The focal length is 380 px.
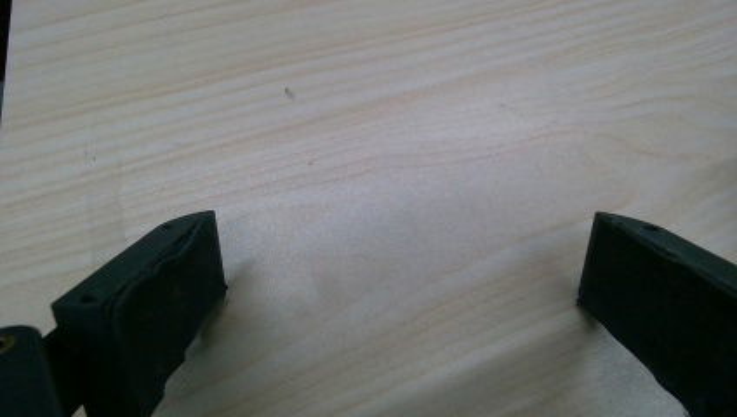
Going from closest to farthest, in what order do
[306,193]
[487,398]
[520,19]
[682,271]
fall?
[682,271]
[487,398]
[306,193]
[520,19]

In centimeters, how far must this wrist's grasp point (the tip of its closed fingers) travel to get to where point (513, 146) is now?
4.4

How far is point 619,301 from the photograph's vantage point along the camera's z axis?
0.245 ft

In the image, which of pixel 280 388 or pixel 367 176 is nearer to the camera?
pixel 280 388

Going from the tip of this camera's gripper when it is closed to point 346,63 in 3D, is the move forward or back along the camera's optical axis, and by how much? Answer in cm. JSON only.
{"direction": "forward", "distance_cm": 2.1}

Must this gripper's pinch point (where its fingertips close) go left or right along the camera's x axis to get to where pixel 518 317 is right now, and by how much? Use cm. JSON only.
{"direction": "right", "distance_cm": 2.8}

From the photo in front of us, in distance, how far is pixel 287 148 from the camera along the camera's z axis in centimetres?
11.7

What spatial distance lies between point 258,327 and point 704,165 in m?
0.139

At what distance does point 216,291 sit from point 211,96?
0.071 m

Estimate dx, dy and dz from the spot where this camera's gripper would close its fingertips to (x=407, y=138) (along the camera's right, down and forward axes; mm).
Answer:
(2, -29, 6)

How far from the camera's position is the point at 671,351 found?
0.213 feet

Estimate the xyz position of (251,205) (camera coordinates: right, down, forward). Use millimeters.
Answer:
(-33, -1, 109)

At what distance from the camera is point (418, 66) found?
132 millimetres

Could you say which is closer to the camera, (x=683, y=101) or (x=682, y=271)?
(x=682, y=271)

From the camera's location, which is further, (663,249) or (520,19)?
(520,19)

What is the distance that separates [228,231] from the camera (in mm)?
106

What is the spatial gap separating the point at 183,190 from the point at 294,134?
37 mm

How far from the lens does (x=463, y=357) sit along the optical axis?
91 millimetres

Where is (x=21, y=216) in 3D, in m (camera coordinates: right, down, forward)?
(-0.101, 0.003, 0.109)

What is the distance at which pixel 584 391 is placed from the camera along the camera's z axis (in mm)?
87

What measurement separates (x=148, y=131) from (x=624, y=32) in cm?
17.4

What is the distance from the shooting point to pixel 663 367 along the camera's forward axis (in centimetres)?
6.7

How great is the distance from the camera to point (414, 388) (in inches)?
3.47

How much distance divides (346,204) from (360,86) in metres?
0.045

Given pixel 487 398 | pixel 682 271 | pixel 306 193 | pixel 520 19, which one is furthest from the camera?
pixel 520 19

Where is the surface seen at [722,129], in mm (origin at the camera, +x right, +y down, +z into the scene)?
(114, -25, 120)
